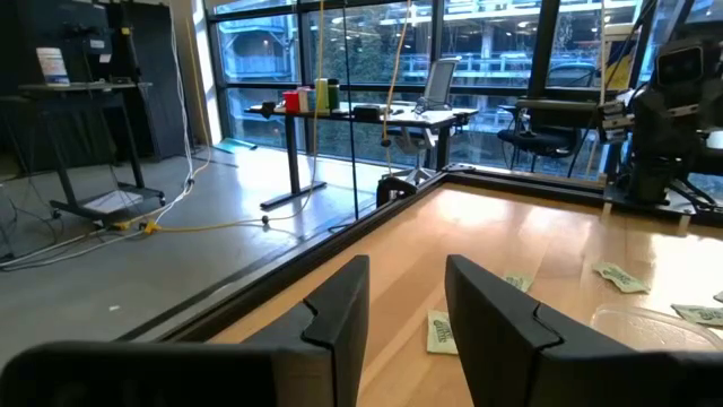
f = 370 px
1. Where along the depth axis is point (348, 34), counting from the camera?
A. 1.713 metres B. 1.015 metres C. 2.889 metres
C
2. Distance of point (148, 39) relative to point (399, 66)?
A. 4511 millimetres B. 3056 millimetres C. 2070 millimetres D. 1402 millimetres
C
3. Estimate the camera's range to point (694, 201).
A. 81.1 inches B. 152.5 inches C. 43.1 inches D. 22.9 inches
D
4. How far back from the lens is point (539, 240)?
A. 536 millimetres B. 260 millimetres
A
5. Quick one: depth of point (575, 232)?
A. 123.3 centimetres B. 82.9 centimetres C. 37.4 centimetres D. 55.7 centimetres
D
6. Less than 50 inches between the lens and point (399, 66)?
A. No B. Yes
A
